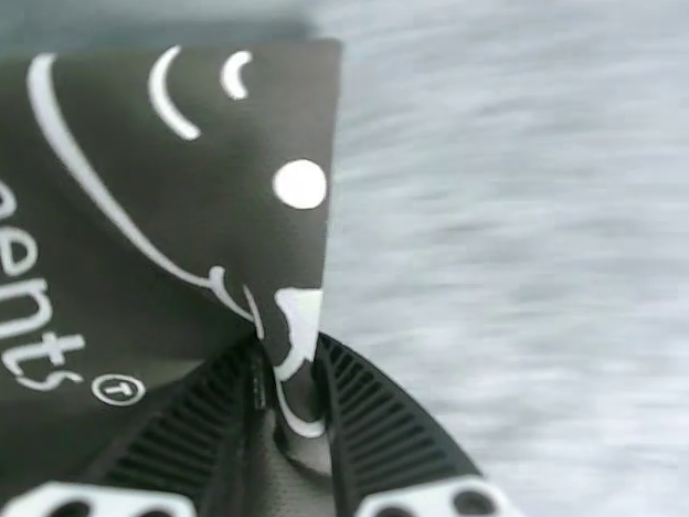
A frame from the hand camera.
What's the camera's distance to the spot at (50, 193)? 0.117 m.
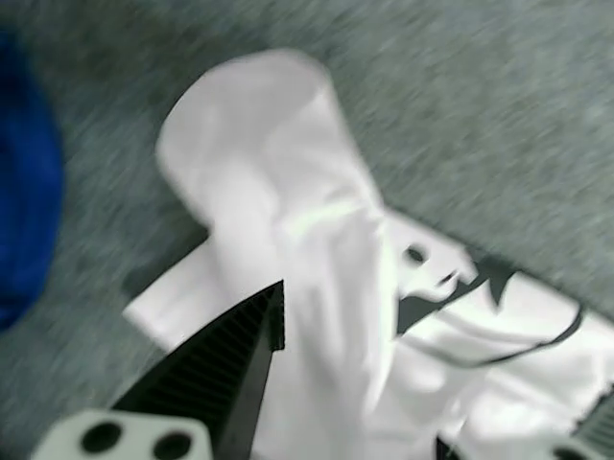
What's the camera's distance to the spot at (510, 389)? 0.207 m.
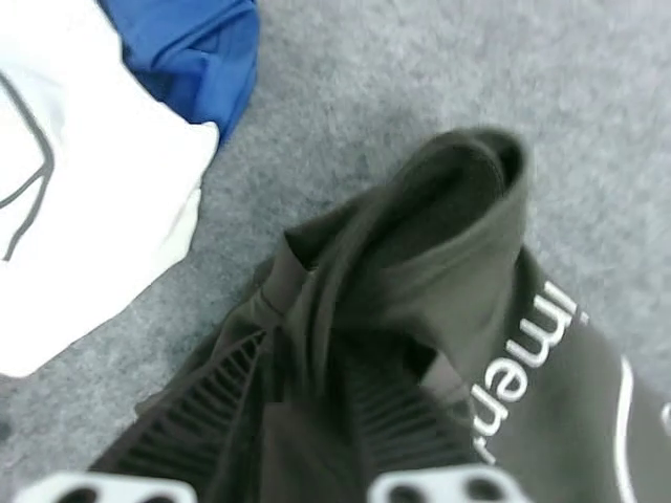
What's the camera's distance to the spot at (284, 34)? 0.233 m.
